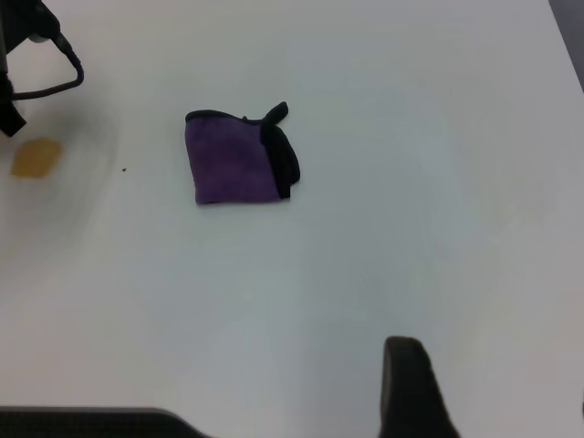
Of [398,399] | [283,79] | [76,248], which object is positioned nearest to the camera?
[398,399]

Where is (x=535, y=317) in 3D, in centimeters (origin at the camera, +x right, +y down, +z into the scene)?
(21.9, 8.3, 49.5)

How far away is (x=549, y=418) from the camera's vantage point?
450 mm

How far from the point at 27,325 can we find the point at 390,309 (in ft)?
1.054

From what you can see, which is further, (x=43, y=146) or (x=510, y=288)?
(x=43, y=146)

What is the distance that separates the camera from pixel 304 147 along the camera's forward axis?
1.957 feet

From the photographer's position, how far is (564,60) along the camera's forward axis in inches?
26.07

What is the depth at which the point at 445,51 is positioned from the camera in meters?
0.671

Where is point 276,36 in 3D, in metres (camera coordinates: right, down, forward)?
(-0.012, -0.230, 0.686)

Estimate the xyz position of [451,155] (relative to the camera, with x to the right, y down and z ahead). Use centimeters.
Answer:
(17.3, -7.2, 58.9)

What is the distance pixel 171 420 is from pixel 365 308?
190 millimetres

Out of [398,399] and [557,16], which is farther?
[557,16]

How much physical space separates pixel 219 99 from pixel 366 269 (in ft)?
0.866

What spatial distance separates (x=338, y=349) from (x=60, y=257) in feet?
0.900

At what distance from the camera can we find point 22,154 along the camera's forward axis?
0.593 meters

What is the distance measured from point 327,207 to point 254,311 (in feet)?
0.431

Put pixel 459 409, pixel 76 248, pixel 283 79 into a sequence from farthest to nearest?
pixel 283 79 → pixel 76 248 → pixel 459 409

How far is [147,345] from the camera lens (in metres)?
0.484

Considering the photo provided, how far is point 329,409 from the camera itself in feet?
1.492

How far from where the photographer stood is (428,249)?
1.742 feet

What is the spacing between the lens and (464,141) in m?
0.599

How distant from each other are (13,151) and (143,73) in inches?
6.65

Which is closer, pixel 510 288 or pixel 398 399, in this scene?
pixel 398 399
